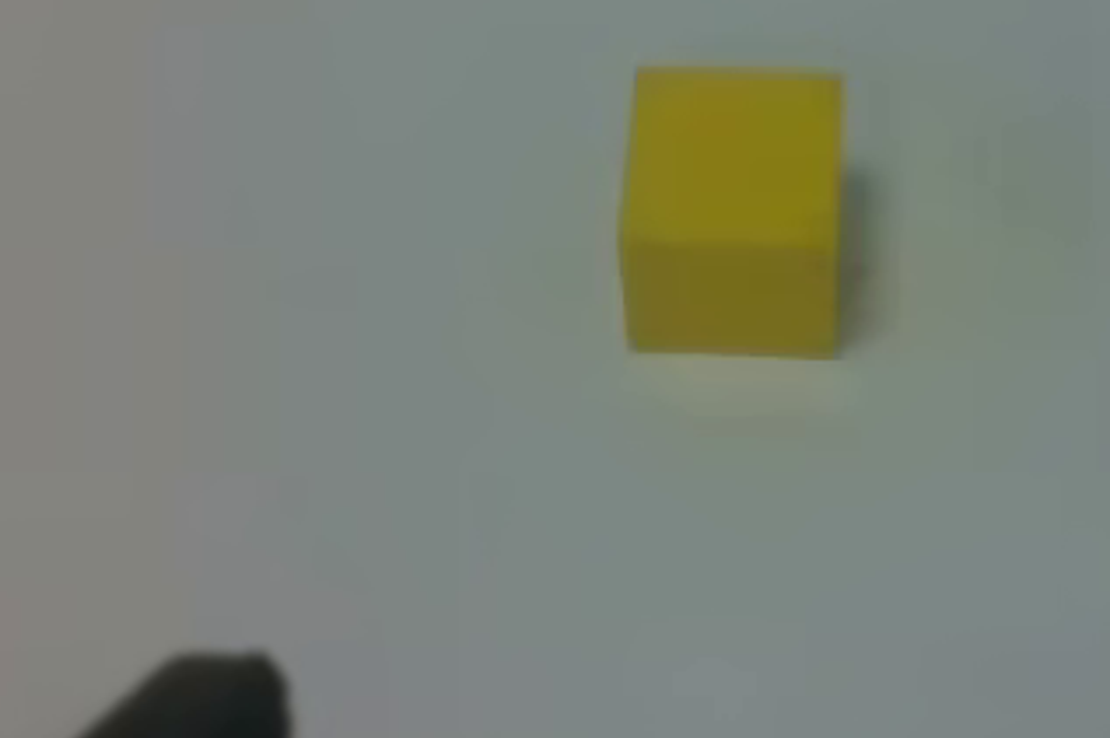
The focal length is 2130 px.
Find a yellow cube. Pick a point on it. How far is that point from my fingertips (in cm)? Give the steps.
Where the fingertips would meet: at (856, 725), depth ~ 12.0 cm
Yellow cube: at (740, 148), depth ~ 39.1 cm
Ahead = object depth - fingertip depth = 39.1 - 12.0 = 27.1 cm
Right of the fingertips ~ -1.6 cm
Down from the fingertips ~ -3.8 cm
Straight-line distance = sqrt(ahead**2 + right**2 + down**2) = sqrt(27.1**2 + (-1.6)**2 + (-3.8)**2) = 27.4 cm
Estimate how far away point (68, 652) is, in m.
0.367
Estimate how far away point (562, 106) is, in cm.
44.4
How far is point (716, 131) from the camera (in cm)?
39.3
